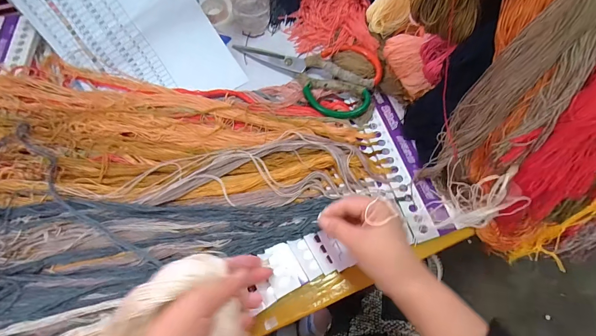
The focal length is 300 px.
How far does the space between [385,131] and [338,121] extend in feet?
0.210

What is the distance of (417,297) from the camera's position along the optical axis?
24.0cm

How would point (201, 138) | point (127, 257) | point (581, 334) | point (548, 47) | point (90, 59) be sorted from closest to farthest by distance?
point (548, 47) < point (127, 257) < point (201, 138) < point (90, 59) < point (581, 334)

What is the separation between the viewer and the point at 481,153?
0.319 metres

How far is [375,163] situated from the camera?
14.98 inches

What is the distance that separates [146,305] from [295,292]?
0.526ft

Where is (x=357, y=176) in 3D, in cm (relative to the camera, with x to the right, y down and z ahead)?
(7.4, 1.1, 37.2)

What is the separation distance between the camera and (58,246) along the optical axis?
336 mm

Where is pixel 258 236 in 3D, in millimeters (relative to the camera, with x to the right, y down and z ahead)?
(-46, 80, 345)

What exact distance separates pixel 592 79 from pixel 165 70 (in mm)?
488

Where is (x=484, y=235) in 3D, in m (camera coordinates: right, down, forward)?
(0.220, 0.080, 0.350)

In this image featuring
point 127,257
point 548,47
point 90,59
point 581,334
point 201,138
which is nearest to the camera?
point 548,47

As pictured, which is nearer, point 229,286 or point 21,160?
point 229,286

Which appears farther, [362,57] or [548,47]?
[362,57]

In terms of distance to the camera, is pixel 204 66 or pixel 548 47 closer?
pixel 548 47

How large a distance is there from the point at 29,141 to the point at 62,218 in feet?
0.390

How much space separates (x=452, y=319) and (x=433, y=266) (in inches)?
21.65

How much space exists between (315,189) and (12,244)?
1.127ft

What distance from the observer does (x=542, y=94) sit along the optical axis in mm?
260

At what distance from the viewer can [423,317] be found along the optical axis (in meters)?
0.240

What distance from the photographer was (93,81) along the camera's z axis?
431mm

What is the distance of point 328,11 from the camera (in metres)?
0.460

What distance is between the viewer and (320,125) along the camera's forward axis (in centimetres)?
39.6
